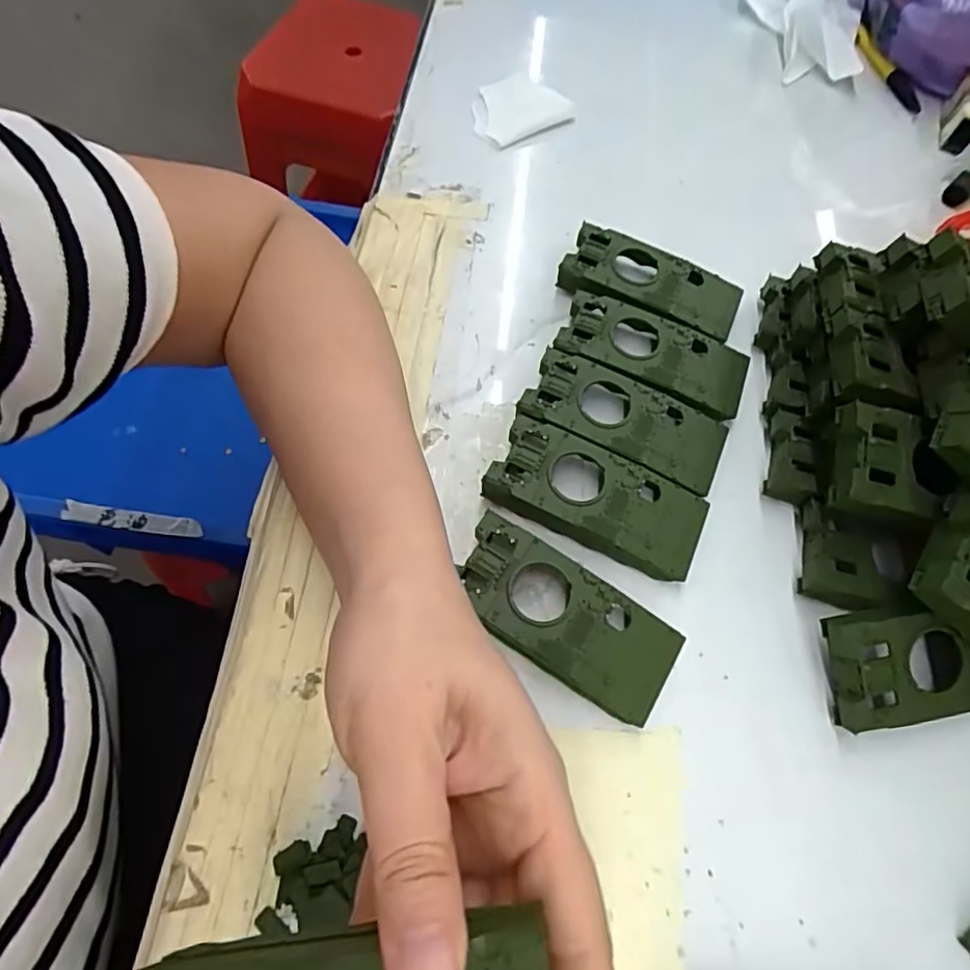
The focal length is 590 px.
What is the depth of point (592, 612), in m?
0.255
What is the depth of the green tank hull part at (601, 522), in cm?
29.2
